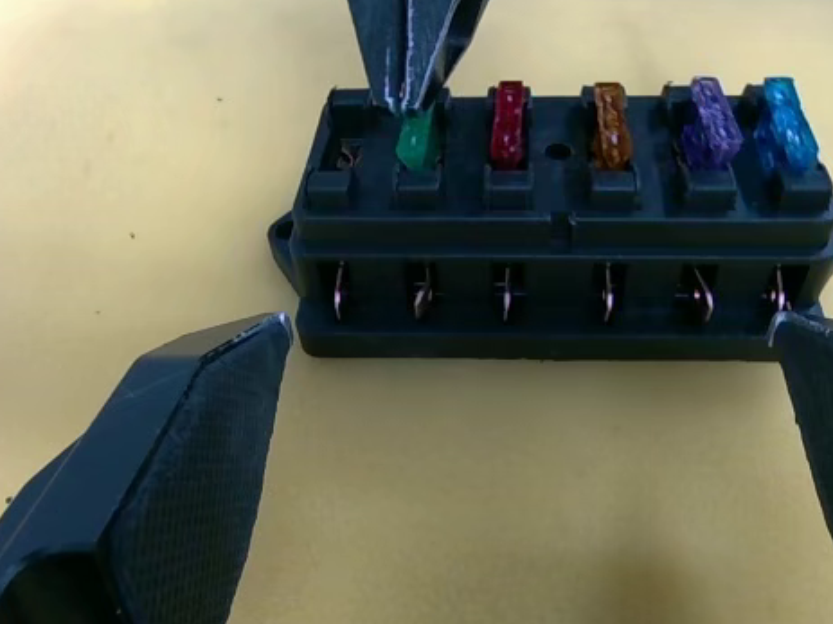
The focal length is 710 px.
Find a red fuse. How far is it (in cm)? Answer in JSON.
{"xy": [506, 155], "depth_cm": 12.1}
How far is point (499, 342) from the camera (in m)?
0.128
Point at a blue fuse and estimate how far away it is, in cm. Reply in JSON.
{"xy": [785, 142], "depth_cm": 12.0}
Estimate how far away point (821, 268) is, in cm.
12.0
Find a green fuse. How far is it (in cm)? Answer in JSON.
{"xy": [418, 148], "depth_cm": 12.0}
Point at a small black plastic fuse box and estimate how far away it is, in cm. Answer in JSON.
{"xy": [549, 259], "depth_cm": 12.0}
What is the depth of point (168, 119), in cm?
16.9
